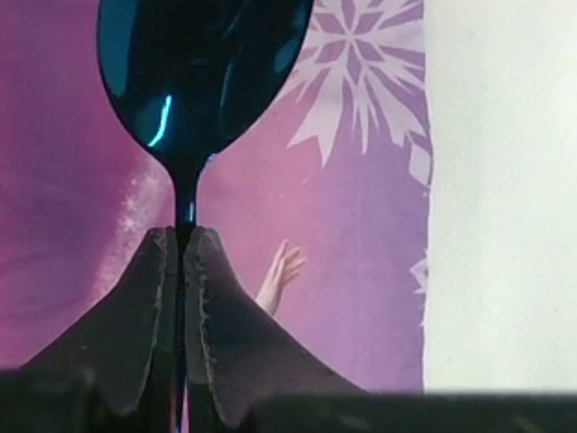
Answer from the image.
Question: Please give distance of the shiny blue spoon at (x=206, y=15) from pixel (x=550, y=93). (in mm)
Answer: About 385 millimeters.

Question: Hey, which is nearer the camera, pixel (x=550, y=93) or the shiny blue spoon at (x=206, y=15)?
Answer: The shiny blue spoon at (x=206, y=15).

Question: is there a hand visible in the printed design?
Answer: Yes, a raised hand is printed on the purple background.

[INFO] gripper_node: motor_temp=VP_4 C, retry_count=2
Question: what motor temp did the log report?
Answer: The log reported a motor temp of VP_4 C.

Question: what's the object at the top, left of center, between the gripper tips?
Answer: a shiny dark blue spoon

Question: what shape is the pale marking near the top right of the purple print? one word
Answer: Snowflake

